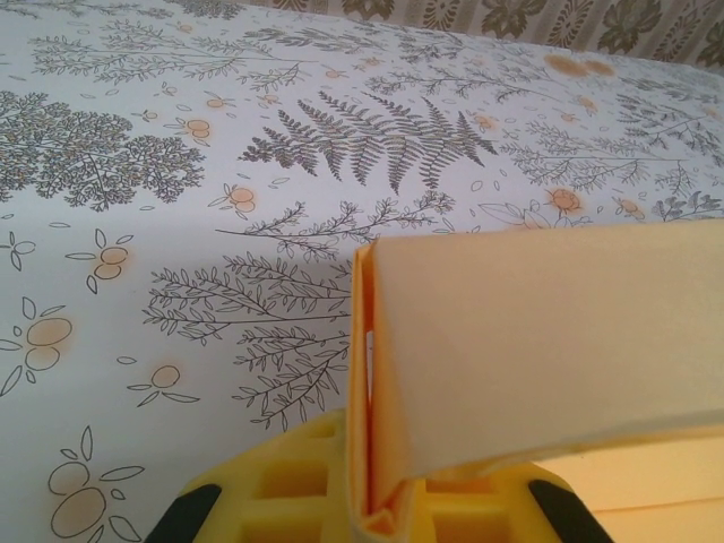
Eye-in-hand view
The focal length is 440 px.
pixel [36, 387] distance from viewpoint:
13.5 cm
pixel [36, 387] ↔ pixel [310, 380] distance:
8.5 cm
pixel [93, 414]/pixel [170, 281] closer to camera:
pixel [93, 414]
